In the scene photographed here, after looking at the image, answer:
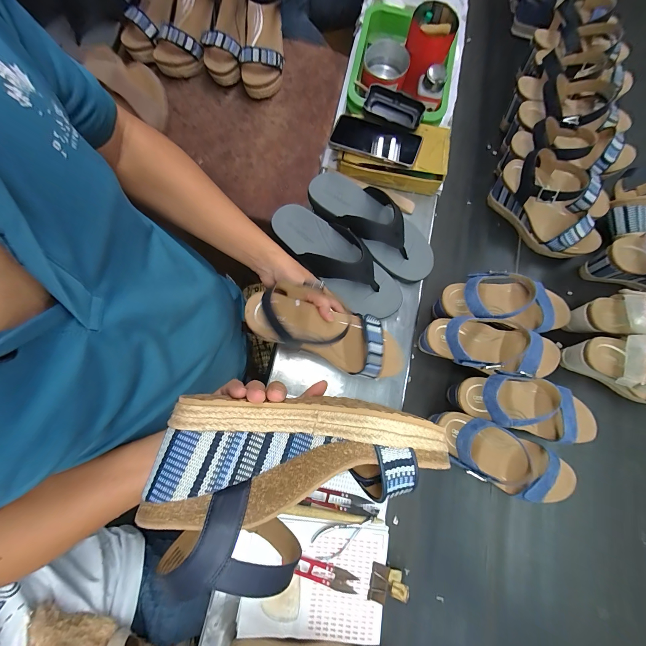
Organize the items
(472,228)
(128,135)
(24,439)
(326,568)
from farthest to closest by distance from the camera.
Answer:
(472,228), (326,568), (128,135), (24,439)

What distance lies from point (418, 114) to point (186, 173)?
45.4cm

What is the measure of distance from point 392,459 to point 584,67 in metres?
0.811

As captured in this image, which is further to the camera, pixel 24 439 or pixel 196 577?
pixel 196 577

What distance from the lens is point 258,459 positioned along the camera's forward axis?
0.219m

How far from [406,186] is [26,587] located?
89.3 centimetres

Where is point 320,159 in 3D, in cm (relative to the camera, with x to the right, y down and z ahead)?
(-0.5, -36.0, 61.6)

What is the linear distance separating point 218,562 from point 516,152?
750mm

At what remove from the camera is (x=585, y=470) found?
50.1cm

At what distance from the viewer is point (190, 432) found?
209mm

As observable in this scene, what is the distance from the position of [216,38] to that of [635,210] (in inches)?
36.69

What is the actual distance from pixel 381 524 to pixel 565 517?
1.062ft

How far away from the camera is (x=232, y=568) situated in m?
0.186

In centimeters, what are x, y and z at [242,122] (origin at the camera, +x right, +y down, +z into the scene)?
(-19.1, -47.3, 65.8)

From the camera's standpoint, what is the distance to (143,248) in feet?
0.875

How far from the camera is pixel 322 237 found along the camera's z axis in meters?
0.514

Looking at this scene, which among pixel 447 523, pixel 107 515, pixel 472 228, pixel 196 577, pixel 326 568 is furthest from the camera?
pixel 472 228

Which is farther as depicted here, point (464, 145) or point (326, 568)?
point (464, 145)

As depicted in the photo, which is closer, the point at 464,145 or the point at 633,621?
the point at 633,621

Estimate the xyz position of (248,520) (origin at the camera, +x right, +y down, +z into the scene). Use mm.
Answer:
(-51, 137, 194)

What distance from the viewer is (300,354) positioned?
49.8 cm

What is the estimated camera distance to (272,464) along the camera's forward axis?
0.723ft

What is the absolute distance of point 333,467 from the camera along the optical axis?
0.210m
